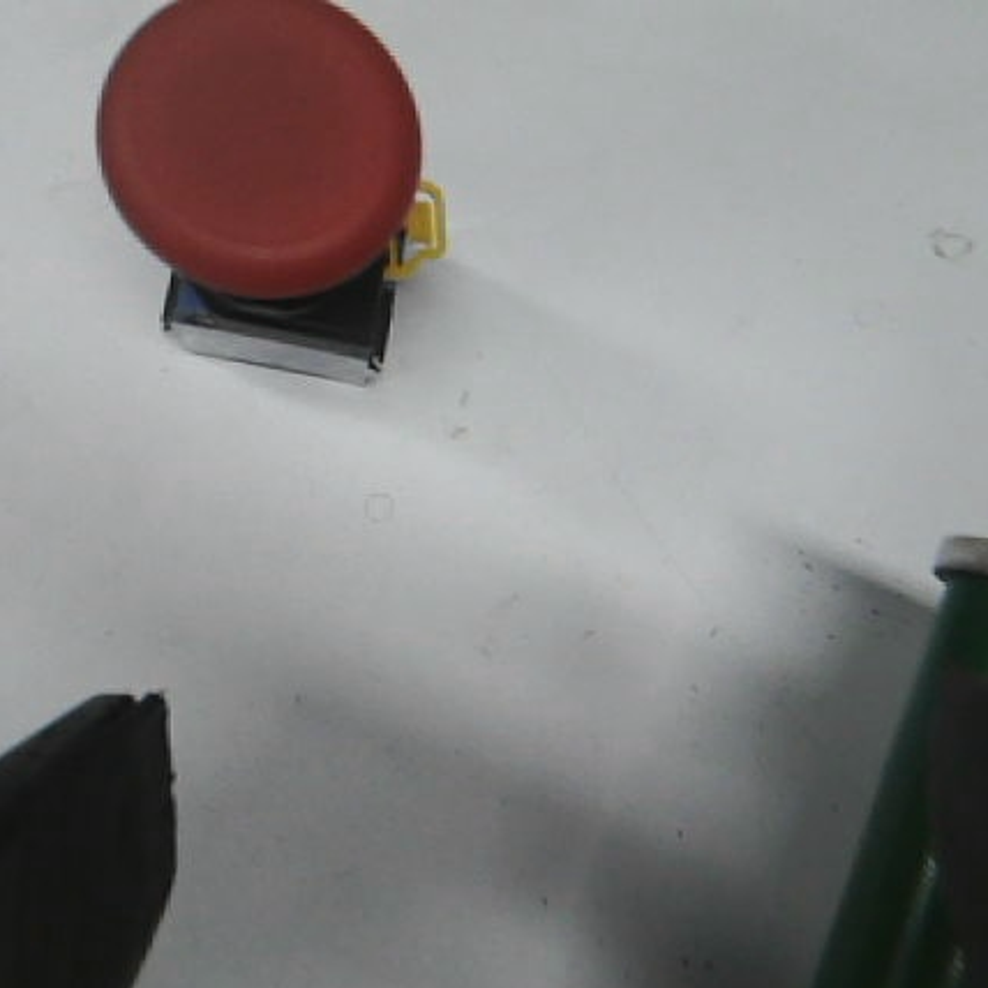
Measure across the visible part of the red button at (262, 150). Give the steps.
Real span ~ 3.7 cm
Edges: (100, 150), (418, 150)
Span in pixels = 418 - 100 = 318 px
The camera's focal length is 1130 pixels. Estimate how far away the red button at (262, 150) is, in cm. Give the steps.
Distance = focal length * real span / span in pixels = 1130 * 3.7 / 318 = 13.1 cm
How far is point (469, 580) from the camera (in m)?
0.209
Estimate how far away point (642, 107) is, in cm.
22.4
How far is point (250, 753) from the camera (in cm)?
20.0
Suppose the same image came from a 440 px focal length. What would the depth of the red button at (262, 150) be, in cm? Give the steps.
Distance = focal length * real span / span in pixels = 440 * 3.7 / 318 = 5.1 cm
